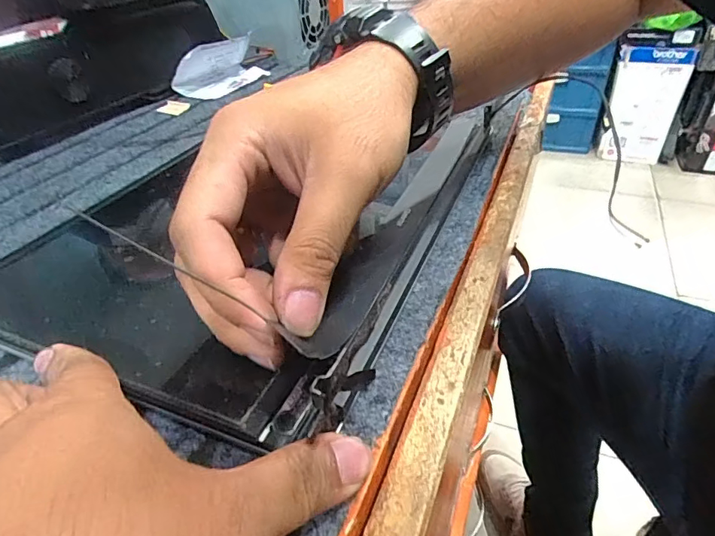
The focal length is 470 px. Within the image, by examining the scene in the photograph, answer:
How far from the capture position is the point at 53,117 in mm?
392

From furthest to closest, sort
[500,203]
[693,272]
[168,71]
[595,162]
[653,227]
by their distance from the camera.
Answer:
[595,162], [653,227], [693,272], [168,71], [500,203]

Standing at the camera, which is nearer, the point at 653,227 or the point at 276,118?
the point at 276,118

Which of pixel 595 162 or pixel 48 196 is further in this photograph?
pixel 595 162

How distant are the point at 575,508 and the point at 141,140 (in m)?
0.728

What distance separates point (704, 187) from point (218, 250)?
235.8 centimetres

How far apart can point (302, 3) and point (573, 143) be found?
191.3 centimetres

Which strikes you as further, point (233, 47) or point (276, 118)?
point (233, 47)

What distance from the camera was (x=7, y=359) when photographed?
0.658 ft

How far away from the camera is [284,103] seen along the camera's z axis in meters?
0.176

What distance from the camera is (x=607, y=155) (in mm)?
2159

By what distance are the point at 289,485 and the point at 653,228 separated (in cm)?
214.5

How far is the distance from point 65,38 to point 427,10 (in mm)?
322

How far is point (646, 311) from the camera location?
1.725 ft

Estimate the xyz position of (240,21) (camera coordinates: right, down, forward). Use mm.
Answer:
(-139, -294, 562)

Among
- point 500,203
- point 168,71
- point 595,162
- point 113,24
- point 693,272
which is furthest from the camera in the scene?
point 595,162

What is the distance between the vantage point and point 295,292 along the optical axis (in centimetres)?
17.1

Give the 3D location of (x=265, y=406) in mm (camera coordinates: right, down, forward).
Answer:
(-34, 51, 174)

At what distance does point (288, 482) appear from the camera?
0.413ft

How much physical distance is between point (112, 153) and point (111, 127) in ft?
0.220

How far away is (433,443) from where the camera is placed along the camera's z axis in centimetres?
17.0

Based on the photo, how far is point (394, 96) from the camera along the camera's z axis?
0.641 ft

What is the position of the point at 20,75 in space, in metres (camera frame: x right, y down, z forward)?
(-0.257, -0.147, 0.360)
